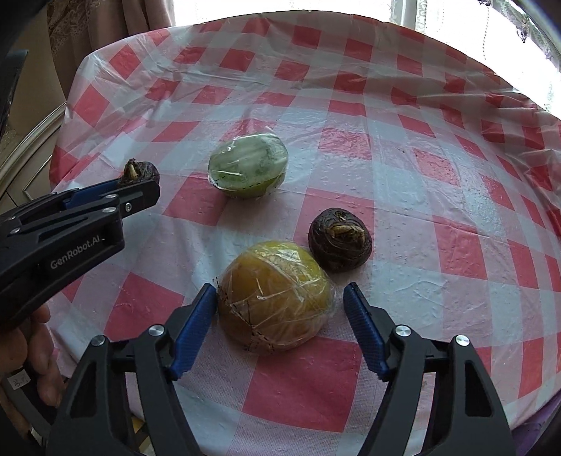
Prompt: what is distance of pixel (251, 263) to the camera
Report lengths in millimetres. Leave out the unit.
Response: 105

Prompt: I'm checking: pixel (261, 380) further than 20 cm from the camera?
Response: No.

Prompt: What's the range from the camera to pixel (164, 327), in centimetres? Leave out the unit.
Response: 7.0

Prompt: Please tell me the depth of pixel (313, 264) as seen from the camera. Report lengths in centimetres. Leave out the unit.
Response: 11.0

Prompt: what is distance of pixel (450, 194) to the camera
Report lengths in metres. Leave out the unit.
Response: 0.171

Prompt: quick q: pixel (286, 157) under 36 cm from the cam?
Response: Yes.

